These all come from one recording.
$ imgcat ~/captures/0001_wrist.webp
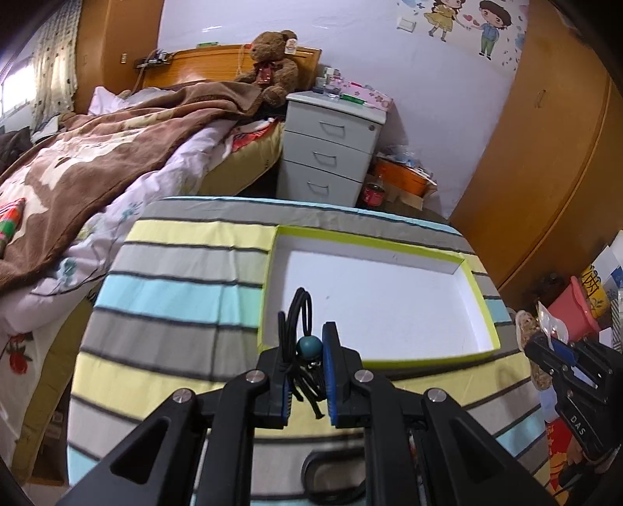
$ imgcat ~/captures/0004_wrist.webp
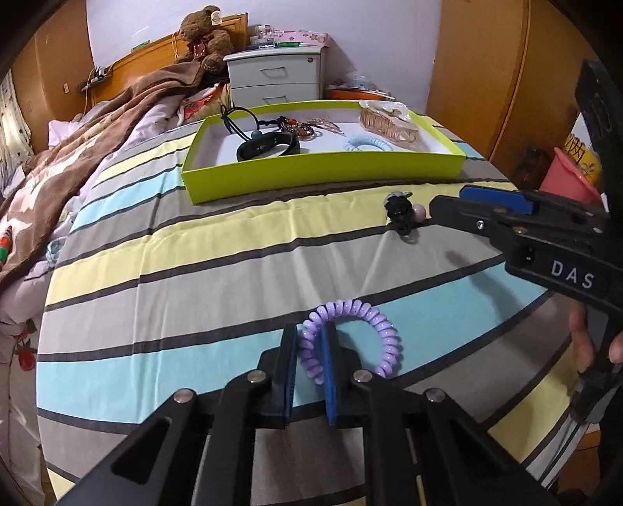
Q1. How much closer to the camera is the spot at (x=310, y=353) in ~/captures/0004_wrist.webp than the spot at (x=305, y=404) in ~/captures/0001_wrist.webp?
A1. 0.060 meters

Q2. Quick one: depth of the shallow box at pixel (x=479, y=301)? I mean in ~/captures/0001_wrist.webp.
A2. About 0.263 meters

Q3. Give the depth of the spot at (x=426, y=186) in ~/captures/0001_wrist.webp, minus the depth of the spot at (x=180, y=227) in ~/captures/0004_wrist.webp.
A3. 0.929 meters

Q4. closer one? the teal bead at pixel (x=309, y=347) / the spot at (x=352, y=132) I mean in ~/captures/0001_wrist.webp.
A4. The teal bead at pixel (x=309, y=347)

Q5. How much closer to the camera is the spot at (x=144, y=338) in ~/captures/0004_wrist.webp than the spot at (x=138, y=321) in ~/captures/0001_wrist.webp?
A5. 0.069 meters

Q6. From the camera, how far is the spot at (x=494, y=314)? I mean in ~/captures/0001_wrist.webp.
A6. About 0.290 meters

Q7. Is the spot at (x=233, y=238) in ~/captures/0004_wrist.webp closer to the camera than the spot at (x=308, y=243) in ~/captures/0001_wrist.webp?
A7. Yes

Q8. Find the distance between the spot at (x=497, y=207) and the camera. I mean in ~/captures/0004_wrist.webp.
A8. About 0.092 meters

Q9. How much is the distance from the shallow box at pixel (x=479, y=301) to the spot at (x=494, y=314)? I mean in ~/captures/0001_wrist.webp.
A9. About 0.073 meters

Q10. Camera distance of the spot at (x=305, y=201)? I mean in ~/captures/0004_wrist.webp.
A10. About 0.189 meters

